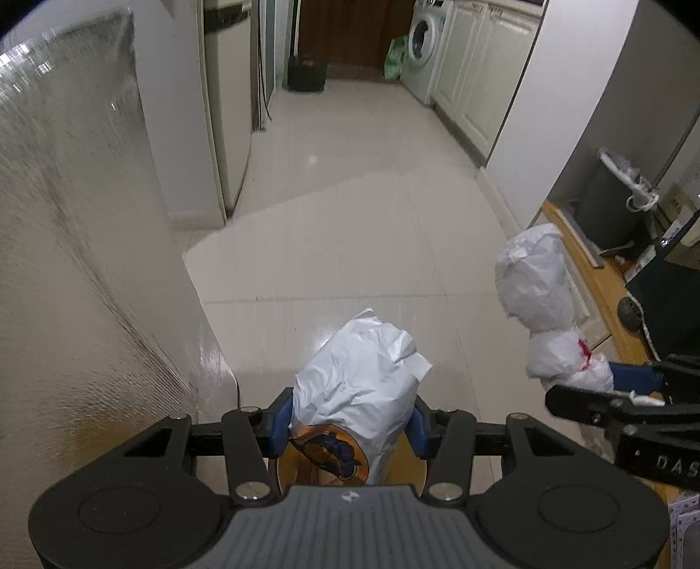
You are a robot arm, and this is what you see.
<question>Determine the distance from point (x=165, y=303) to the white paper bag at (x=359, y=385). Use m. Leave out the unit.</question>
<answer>0.269</answer>
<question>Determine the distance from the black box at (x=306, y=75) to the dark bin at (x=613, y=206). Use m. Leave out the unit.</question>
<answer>1.891</answer>
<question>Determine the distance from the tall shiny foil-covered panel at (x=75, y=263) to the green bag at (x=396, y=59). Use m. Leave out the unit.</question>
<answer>2.797</answer>
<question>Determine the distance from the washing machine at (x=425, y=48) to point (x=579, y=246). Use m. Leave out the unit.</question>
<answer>1.762</answer>
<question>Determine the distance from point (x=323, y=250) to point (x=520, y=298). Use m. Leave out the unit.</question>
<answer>0.878</answer>
